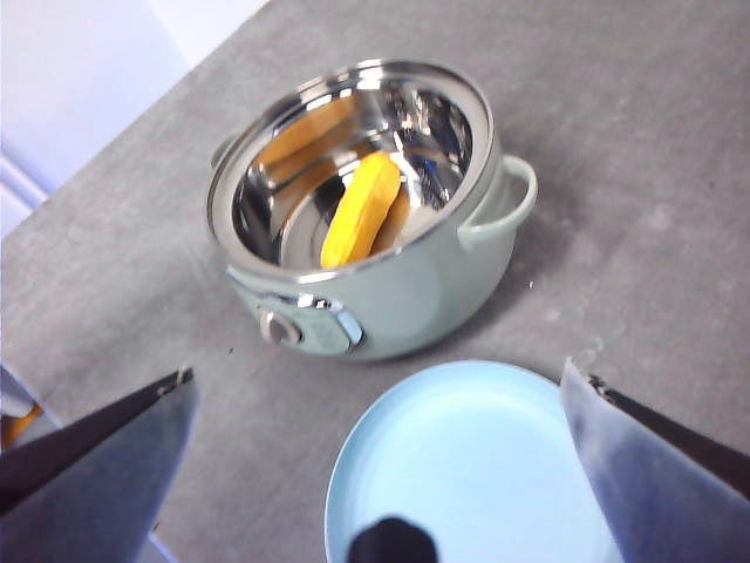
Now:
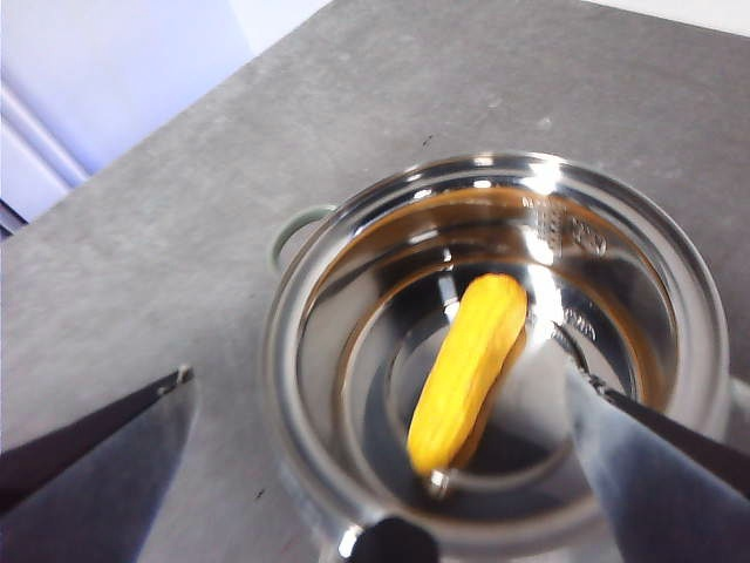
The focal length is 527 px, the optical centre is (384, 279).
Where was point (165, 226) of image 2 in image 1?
[136, 199]
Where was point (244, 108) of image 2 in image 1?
[191, 104]
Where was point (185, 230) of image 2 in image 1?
[153, 198]
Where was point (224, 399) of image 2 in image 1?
[197, 301]
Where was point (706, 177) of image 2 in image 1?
[538, 82]
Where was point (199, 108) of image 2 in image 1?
[154, 111]
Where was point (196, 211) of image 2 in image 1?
[160, 183]
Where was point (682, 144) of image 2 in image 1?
[522, 63]
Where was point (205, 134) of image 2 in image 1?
[161, 128]
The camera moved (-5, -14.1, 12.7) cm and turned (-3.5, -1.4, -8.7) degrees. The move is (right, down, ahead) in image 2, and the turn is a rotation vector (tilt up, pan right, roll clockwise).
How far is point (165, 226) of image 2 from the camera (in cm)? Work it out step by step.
In image 1: (136, 199)
Lens distortion: small
Corrected for the turn = (136, 199) rotated by (3.5, 1.4, 8.7) degrees = (166, 131)
Disparity in y = 131 - 226 = -95 px
Pixels from centre = 131 - 279 = -148 px
Depth = (focal length × move down - pixels from centre × move ahead) / disparity = (527 × (-14.1) - (-148) × 12.7) / (-95) = (-7430.7 - (-1879.6)) / (-95) = -5551.1 / (-95) = 58.4 cm
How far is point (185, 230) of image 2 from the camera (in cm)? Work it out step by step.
In image 1: (153, 198)
Lens distortion: small
Corrected for the turn = (153, 198) rotated by (3.5, 1.4, 8.7) degrees = (183, 132)
Disparity in y = 132 - 230 = -98 px
Pixels from centre = 132 - 279 = -147 px
Depth = (focal length × move down - pixels from centre × move ahead) / disparity = (527 × (-14.1) - (-147) × 12.7) / (-98) = (-7430.7 - (-1866.9)) / (-98) = -5563.8 / (-98) = 56.8 cm
